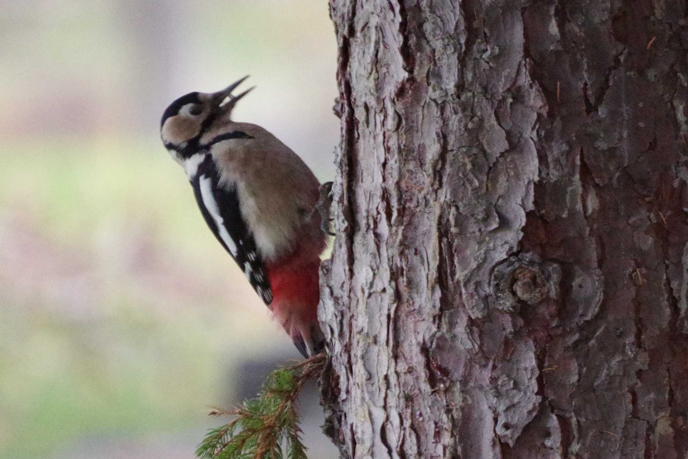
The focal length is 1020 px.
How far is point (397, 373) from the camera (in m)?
0.517
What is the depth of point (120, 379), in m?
0.947
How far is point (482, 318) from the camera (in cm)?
49.3
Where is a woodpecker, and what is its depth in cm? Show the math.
Position in the image: (255, 203)
Opposite edges: (193, 92), (321, 348)
Apparent size = sqrt((321 - 193)^2 + (348 - 92)^2) = 286 px
True size ≈ 20.0 cm
Distance = focal length * true size / apparent size = 1020 * 20.0 / 286 = 71.3 cm
